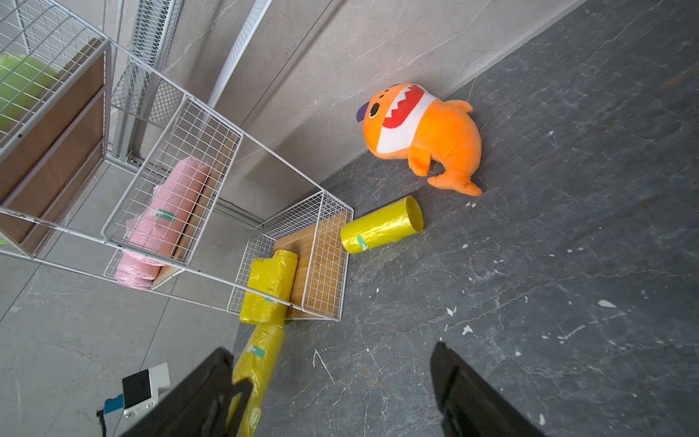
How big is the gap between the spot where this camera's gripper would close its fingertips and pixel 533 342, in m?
0.224

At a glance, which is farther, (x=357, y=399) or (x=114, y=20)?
(x=114, y=20)

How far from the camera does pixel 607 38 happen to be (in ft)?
0.910

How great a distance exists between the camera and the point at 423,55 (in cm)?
39.9

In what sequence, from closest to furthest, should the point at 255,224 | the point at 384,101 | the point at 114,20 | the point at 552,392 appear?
the point at 552,392 < the point at 384,101 < the point at 114,20 < the point at 255,224

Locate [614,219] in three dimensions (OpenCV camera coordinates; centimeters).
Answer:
(24.4, 0.1, 21.5)

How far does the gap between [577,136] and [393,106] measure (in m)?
0.214

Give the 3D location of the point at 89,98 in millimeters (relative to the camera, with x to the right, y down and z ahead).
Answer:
(-300, -137, 296)

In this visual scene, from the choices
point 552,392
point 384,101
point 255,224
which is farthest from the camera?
point 255,224

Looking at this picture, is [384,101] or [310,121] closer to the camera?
[384,101]

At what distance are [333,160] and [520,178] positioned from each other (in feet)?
1.318

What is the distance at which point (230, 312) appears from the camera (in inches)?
28.87

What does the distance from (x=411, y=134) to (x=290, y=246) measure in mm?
384

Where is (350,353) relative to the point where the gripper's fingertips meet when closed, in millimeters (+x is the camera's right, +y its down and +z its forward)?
(20, 136, 268)

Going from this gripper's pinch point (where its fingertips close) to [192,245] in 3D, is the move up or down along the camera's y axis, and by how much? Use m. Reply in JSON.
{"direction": "up", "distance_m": 0.022}

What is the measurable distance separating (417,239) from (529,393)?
0.190 meters

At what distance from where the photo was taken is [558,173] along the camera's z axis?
0.259 meters

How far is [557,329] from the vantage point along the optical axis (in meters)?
0.213

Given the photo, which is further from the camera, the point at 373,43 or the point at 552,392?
the point at 373,43

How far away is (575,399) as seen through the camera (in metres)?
0.191

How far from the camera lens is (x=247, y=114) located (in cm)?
53.8

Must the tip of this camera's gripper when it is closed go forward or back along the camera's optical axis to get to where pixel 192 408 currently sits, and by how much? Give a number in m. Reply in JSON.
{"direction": "back", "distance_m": 0.027}

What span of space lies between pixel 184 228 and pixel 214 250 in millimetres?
514

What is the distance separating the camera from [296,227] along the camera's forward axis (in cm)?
64.8

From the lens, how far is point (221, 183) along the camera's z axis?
31.8 cm

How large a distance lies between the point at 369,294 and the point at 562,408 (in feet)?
0.753

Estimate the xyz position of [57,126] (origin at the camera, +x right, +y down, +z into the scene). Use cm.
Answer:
(-29.6, -9.1, 25.9)
